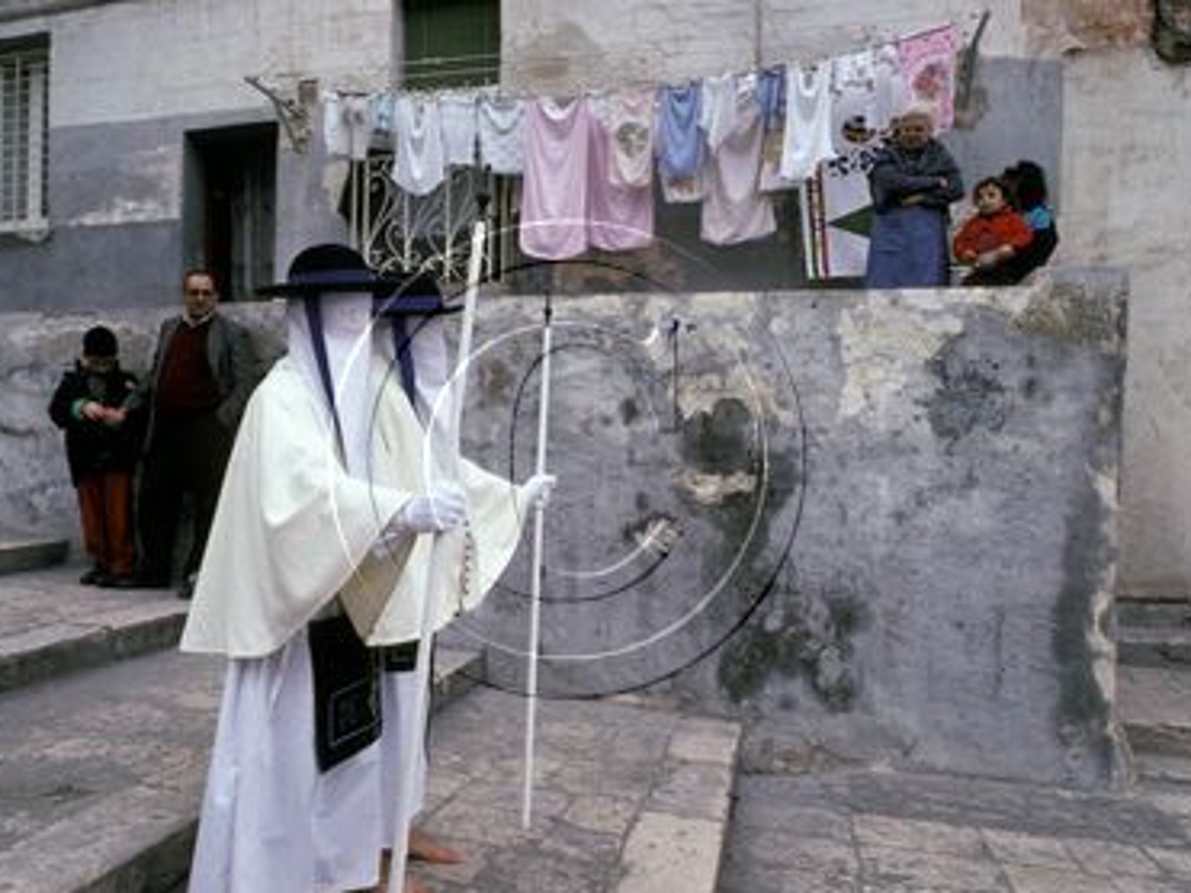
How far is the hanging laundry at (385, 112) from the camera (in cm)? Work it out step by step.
Edge pixels: (387, 91), (383, 136)
Physical span ≈ 37.2 cm
Span in pixels = √((387 − 383)² + (136 − 91)²) = 45 px
Focal length ≈ 1030 px
Depth = focal length × physical span / span in pixels = 1030 × 37.2 / 45 = 851.5 cm
